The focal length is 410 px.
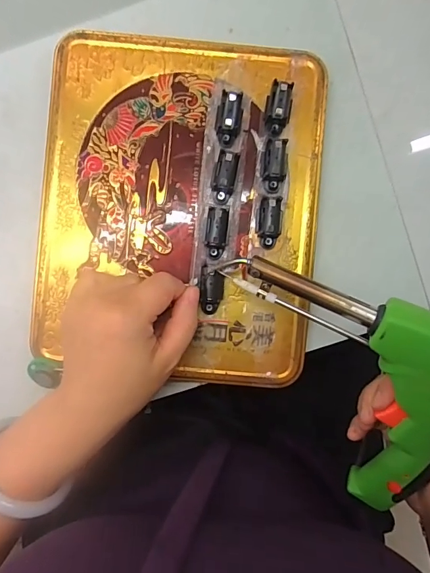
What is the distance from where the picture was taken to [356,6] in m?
0.302

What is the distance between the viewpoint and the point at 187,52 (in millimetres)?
285

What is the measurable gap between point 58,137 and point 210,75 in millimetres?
116

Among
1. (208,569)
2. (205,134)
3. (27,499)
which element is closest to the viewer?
(208,569)

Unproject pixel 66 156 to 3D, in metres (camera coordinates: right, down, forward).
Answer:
(-0.104, -0.091, 0.284)

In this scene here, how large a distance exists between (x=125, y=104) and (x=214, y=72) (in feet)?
0.219

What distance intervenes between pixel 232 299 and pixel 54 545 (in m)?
0.173

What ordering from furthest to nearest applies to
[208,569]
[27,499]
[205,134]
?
[205,134], [27,499], [208,569]

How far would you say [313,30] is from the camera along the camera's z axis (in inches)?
11.91

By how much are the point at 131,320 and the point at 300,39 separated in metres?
0.243

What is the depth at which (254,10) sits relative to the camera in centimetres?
30.3

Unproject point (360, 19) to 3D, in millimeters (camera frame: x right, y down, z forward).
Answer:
(109, -200, 303)

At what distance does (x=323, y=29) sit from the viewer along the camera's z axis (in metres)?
0.303

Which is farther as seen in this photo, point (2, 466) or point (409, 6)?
point (409, 6)

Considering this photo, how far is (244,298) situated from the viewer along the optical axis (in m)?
0.287

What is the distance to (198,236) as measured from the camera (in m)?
0.284

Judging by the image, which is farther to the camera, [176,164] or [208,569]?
[176,164]

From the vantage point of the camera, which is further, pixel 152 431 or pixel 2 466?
pixel 152 431

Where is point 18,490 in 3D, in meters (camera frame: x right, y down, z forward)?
(-0.115, 0.119, 0.237)

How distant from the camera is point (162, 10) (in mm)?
302

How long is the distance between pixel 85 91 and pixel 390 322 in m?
0.251

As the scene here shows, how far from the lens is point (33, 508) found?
9.41 inches

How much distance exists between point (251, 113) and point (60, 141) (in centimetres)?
13.6
